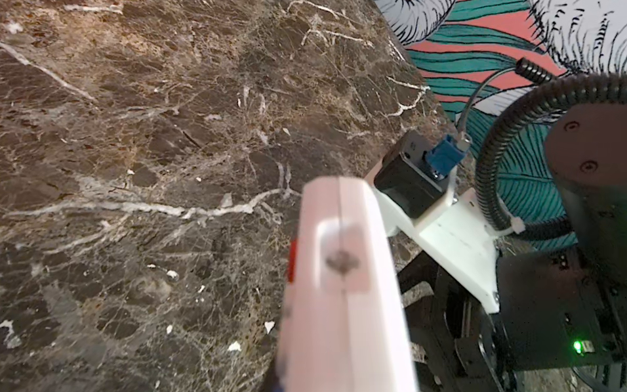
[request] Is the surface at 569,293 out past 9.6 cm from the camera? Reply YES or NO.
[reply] YES
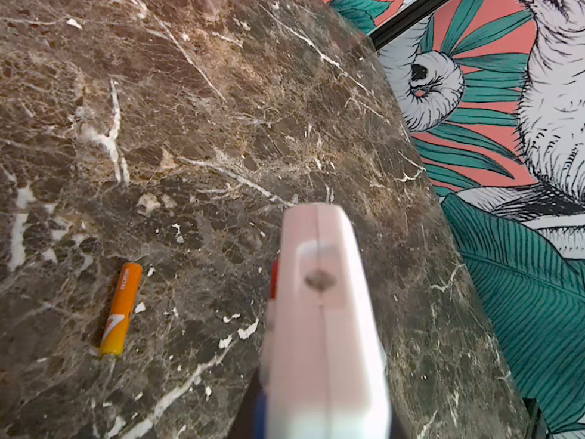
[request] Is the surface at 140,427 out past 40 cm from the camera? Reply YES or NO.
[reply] NO
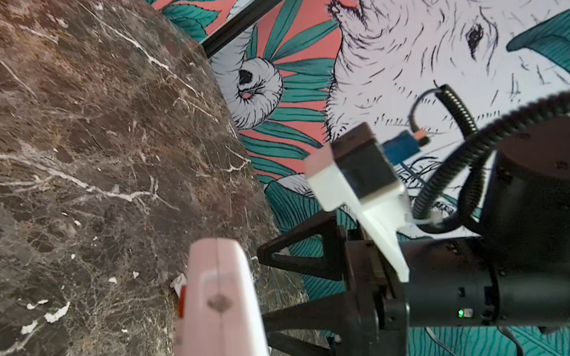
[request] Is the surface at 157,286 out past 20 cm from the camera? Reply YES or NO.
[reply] YES
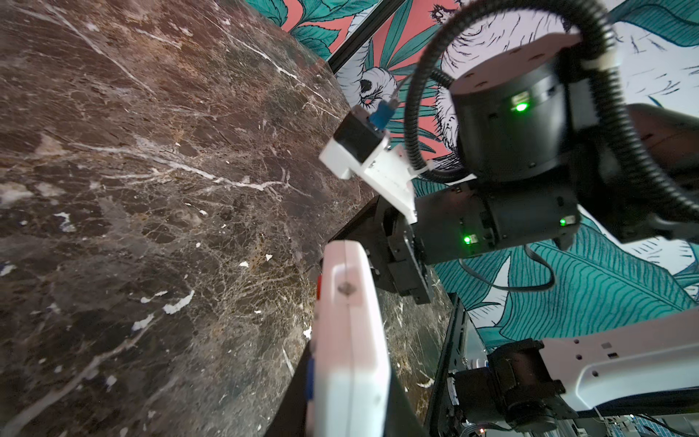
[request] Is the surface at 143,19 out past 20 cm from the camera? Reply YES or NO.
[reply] YES
